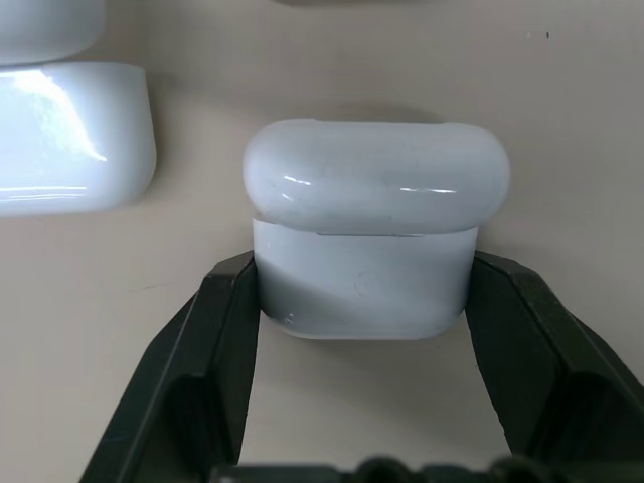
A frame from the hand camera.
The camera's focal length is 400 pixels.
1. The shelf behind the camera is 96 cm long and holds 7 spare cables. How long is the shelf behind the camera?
96 cm
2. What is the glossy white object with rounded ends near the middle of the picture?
It looks like a small plastic case with a lid, similar to an earbud case.
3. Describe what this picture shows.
A black gripper holds a small glossy white case above a plain beige surface, with another similar white object partly in view at the left.
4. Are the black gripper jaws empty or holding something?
Holding something
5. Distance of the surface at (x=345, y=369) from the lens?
Looks like 0.094 m.
